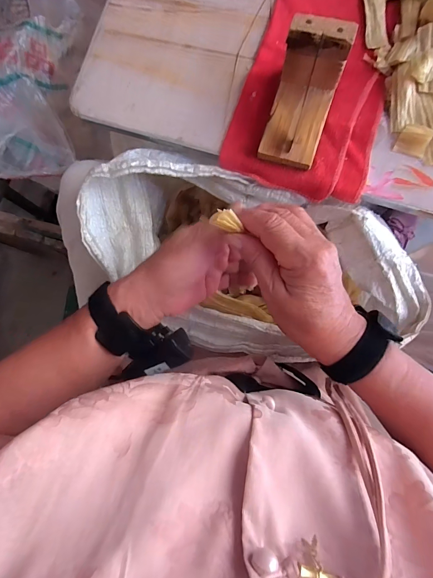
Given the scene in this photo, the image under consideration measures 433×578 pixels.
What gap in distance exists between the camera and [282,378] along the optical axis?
0.312m

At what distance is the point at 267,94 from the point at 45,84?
1.399ft

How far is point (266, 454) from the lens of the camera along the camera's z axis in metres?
0.192

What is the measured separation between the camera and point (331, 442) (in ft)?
0.709

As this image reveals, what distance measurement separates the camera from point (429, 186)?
350mm

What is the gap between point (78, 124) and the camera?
589 millimetres

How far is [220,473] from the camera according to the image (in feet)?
0.604

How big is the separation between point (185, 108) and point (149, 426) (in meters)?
0.360

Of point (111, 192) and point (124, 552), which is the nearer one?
point (124, 552)

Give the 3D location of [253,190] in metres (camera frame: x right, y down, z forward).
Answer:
(0.045, -0.120, 0.391)

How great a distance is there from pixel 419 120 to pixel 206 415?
375 mm

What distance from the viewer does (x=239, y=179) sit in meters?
0.377

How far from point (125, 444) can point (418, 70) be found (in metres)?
0.438

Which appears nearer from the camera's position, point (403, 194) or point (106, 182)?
point (403, 194)

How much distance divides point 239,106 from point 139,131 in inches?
4.84

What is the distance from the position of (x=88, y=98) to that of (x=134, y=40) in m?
0.093

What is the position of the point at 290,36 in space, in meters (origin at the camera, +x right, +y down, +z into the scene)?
(0.070, -0.237, 0.302)

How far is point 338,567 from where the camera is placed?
0.532 ft

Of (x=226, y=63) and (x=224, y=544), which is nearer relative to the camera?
(x=224, y=544)

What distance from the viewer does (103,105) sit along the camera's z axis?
1.314ft

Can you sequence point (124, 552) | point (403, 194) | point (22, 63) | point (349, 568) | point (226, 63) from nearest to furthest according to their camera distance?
point (124, 552)
point (349, 568)
point (403, 194)
point (226, 63)
point (22, 63)

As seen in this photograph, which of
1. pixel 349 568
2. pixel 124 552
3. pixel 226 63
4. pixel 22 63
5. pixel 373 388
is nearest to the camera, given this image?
pixel 124 552

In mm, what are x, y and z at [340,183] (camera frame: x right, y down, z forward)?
(137, -117, 356)
